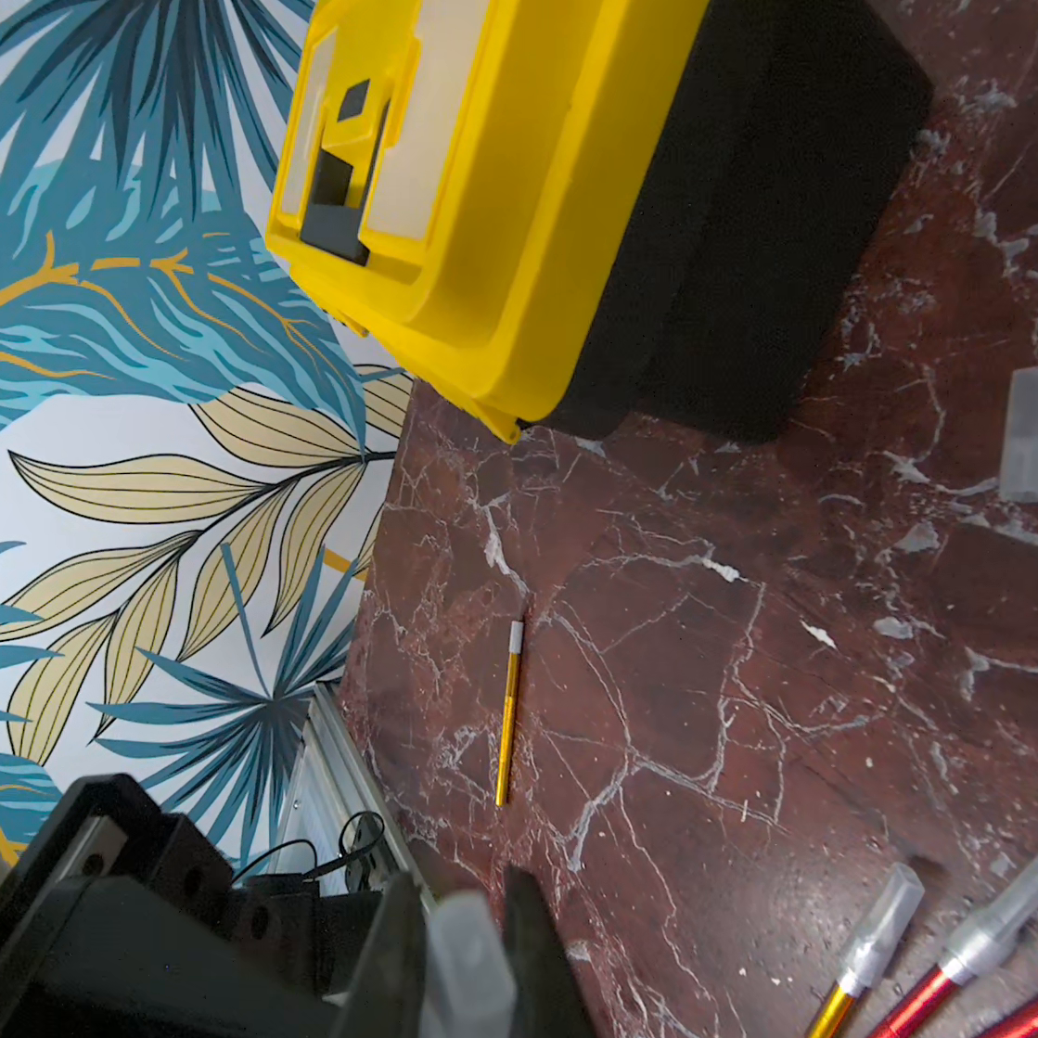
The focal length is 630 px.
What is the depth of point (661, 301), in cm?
20.4
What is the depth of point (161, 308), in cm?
58.0
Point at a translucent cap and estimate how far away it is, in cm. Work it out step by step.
Position in the image: (876, 937)
Edges: (847, 993), (910, 868)
Apparent span = √((910 - 847)² + (993 - 868)²) = 140 px
Real span ≈ 5.0 cm
Depth = focal length × real span / apparent span = 630 × 5.0 / 140 = 22.5 cm
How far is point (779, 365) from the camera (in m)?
0.26
